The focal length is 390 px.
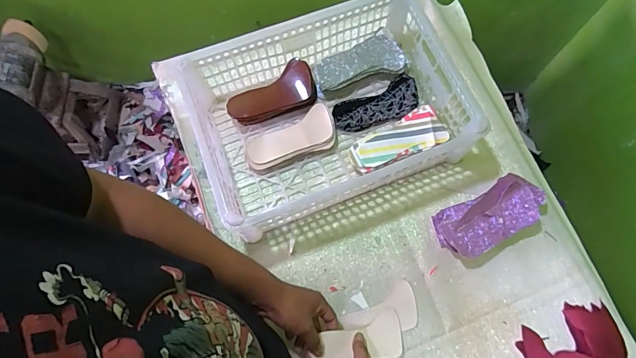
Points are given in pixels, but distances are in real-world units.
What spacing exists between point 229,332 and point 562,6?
1220 millimetres

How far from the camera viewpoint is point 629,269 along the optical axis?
1.043m

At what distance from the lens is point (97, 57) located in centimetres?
139.6

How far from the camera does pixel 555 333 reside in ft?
2.114

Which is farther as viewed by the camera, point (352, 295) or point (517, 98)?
point (517, 98)

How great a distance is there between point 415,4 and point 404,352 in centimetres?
59.2

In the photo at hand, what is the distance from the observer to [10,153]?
280 mm

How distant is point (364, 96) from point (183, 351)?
1.981 feet

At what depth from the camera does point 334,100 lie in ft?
2.576

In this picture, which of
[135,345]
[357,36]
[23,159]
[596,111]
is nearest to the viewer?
[135,345]

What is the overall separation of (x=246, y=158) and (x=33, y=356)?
54.5 centimetres

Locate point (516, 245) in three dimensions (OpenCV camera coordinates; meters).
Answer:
(0.346, 0.115, 0.684)

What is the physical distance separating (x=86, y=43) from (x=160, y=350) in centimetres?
136.1

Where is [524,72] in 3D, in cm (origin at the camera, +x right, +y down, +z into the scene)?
(73.1, -37.5, 136.8)

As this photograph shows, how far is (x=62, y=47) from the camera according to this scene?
4.507 feet

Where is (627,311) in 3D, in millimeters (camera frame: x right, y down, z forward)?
(811, 346, 1029)

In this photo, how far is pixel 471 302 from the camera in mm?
666

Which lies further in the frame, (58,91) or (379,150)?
(58,91)

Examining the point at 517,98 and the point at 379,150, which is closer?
the point at 379,150

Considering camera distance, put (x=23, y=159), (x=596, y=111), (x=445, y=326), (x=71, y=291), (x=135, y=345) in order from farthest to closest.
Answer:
(x=596, y=111)
(x=445, y=326)
(x=23, y=159)
(x=135, y=345)
(x=71, y=291)

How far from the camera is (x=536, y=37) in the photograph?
120.3 cm

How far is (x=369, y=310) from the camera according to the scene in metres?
0.667

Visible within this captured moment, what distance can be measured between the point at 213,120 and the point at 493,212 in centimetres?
54.2
